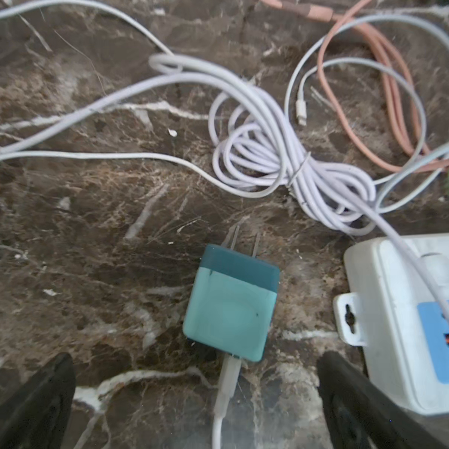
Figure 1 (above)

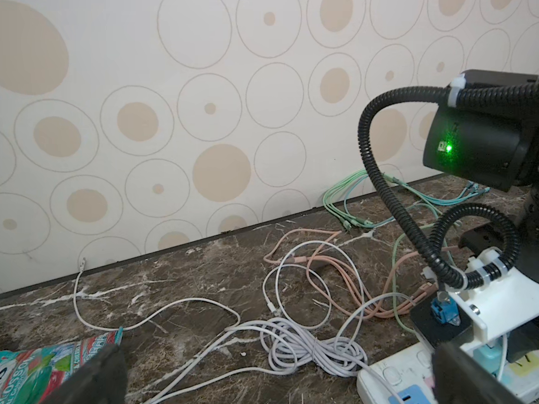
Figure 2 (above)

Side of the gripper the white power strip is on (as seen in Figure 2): right
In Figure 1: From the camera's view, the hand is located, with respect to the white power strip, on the left.
